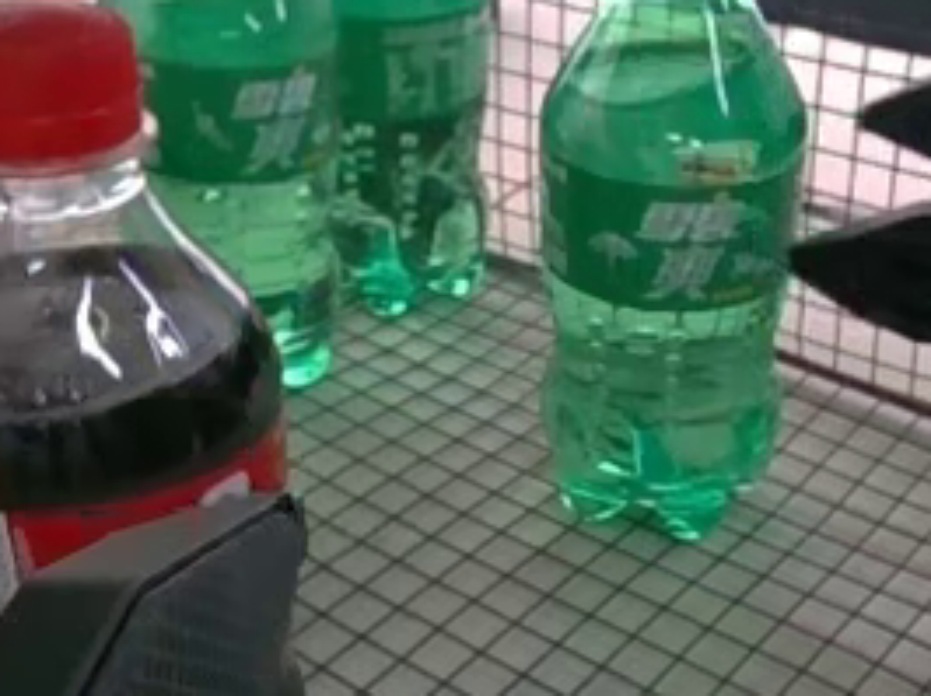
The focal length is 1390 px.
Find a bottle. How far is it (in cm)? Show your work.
Location: (670, 225)
Edges: (540, 199), (799, 199)
Apparent size = 799 - 540 = 259 px
Real size ≈ 5.8 cm
Depth = focal length * real size / apparent size = 1390 * 5.8 / 259 = 31.1 cm
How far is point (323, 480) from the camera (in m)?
0.362
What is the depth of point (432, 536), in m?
0.344
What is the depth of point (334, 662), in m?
0.304
